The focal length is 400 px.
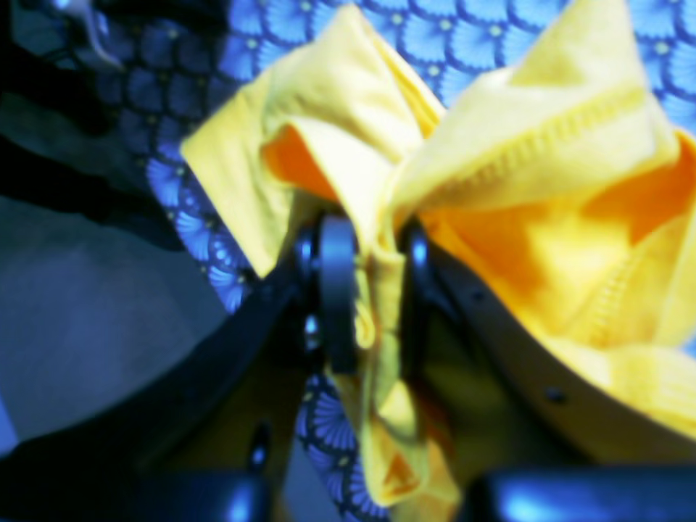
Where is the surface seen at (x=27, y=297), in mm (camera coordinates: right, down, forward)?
(-851, 98, 1111)

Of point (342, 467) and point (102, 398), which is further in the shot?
point (102, 398)

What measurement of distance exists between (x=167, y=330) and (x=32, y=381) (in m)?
0.410

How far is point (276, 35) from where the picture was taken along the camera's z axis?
0.768 ft

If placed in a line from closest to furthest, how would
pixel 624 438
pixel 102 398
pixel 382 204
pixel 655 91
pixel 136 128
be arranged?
pixel 624 438, pixel 382 204, pixel 655 91, pixel 136 128, pixel 102 398

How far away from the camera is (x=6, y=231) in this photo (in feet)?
3.721

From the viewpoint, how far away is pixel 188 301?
1.026 m

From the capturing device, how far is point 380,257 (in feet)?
0.342

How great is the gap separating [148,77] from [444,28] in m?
0.178

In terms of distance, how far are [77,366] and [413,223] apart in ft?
4.057

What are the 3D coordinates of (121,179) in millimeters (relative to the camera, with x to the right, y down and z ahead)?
(-572, -207, 1046)

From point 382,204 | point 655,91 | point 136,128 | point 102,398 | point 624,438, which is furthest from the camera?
point 102,398

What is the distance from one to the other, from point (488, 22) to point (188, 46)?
0.175m

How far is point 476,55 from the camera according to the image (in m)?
0.209

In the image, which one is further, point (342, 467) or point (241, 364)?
point (342, 467)

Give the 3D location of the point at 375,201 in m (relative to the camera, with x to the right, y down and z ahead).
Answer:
(0.008, -0.016, 0.109)

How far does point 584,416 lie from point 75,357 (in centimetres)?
128.4

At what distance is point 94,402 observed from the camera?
106.0cm

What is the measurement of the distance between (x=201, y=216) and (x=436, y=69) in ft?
0.513

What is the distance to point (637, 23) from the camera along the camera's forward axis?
193 mm

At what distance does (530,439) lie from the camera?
0.055m

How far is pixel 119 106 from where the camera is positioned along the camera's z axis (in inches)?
9.88
